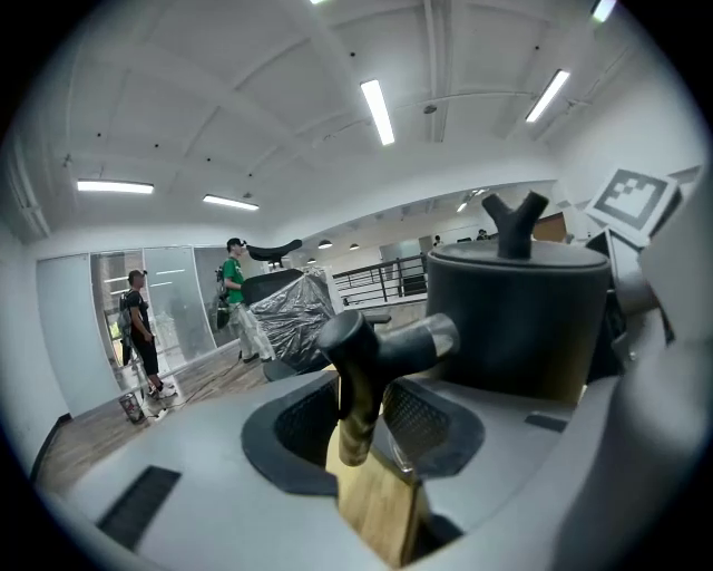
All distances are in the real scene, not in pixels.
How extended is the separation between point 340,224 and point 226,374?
372.4 centimetres

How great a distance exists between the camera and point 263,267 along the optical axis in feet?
16.147

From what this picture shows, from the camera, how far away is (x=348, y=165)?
3.497 m

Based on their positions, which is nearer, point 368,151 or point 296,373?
point 296,373

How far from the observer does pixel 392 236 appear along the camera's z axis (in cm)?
560.9

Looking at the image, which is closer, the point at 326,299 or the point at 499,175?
the point at 326,299

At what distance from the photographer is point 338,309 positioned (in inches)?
41.98

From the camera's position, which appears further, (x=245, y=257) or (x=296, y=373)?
(x=245, y=257)

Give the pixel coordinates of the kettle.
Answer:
(518, 312)

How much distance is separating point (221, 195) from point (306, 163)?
238.9 centimetres

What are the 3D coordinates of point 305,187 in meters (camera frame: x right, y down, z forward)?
(-1.388, -2.581, 3.946)

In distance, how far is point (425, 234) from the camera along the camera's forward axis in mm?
5314

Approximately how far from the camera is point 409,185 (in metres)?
3.243

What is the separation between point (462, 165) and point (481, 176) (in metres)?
0.467

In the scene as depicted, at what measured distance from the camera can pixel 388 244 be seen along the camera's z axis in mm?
5696

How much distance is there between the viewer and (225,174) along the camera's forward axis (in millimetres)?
2766

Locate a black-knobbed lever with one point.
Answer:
[357,346]

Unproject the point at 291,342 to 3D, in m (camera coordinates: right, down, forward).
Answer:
(-0.344, 0.291, 0.801)

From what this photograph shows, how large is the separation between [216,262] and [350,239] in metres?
4.259
